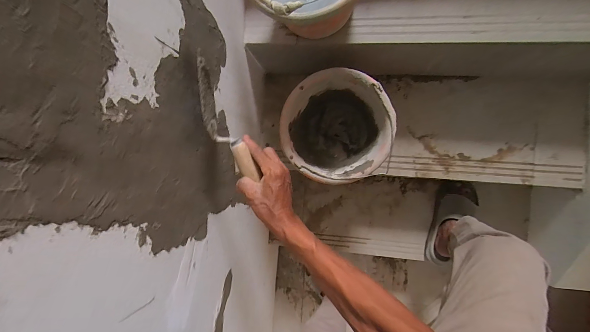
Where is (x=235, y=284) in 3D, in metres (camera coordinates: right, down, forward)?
(-0.146, 0.291, 0.632)

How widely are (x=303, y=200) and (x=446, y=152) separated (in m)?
0.470

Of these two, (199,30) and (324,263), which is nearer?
(324,263)

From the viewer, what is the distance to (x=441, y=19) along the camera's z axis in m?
0.525

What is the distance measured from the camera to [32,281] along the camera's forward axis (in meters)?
0.204

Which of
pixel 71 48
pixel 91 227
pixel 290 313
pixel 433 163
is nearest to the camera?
pixel 71 48

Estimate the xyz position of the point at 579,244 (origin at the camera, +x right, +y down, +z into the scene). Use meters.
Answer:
(0.690, 0.190, 0.626)

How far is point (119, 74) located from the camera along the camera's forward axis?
27.0 cm

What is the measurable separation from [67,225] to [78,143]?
73 millimetres

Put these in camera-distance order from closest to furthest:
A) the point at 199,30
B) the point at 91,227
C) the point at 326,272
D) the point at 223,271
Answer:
the point at 91,227 → the point at 326,272 → the point at 199,30 → the point at 223,271

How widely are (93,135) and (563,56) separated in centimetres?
86.9

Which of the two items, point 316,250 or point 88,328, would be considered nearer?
point 88,328

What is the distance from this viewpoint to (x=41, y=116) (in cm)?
20.2

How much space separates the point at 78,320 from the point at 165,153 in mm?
195

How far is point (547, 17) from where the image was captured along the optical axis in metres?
0.506

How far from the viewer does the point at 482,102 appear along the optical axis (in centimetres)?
67.3

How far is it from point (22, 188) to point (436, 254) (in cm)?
92.3

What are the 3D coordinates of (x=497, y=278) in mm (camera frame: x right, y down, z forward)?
(289, 161, 369)

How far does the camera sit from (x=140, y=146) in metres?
0.304

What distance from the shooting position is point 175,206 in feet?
1.250

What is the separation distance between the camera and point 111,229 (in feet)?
0.899

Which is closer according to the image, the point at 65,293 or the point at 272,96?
the point at 65,293

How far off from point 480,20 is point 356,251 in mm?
710
